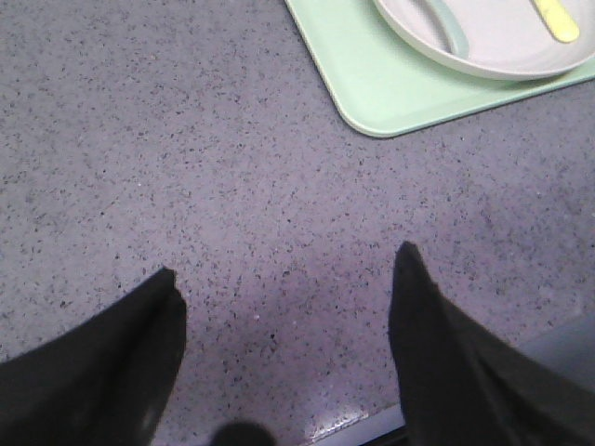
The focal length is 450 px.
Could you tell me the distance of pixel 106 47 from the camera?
36.1 cm

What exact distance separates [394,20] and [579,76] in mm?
166

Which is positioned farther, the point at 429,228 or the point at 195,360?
the point at 429,228

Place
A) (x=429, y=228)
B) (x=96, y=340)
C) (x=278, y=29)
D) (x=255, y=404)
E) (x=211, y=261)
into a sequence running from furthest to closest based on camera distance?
1. (x=278, y=29)
2. (x=429, y=228)
3. (x=211, y=261)
4. (x=255, y=404)
5. (x=96, y=340)

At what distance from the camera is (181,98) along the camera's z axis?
348 mm

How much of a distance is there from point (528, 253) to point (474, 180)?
0.207 feet

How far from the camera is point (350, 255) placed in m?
0.308

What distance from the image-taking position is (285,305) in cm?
29.0

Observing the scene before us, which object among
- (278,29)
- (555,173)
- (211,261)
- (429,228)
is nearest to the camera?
(211,261)

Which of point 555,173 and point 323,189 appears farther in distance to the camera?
point 555,173

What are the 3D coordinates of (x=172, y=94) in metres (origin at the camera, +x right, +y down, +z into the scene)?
(-0.096, -0.083, 0.349)

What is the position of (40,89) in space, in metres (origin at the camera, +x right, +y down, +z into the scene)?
(-0.190, -0.083, 0.339)

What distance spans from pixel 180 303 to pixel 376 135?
0.853 feet

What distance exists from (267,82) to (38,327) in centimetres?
23.1

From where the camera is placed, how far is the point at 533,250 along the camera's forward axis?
1.060 feet

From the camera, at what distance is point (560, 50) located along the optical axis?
1.315ft

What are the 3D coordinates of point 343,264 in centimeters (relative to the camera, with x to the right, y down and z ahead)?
(3.0, 4.2, 30.5)

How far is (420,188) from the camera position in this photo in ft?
1.101

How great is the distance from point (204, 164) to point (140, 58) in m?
0.108

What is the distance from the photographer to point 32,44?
35.5 cm

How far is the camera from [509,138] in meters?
0.362

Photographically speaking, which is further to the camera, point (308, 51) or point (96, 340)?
point (308, 51)

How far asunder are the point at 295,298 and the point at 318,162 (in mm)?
103
